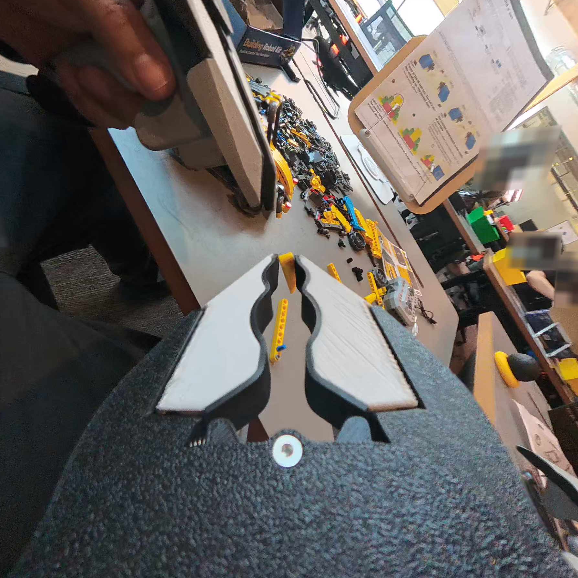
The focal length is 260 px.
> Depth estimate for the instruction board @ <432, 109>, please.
23.5 inches.
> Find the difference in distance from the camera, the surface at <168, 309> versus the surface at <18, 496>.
28.1 inches more distance.
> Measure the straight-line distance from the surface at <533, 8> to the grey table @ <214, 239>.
Best guess: 293.8 inches.
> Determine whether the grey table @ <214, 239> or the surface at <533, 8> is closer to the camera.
The grey table @ <214, 239> is closer.
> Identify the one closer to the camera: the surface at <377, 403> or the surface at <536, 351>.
The surface at <377, 403> is in front.
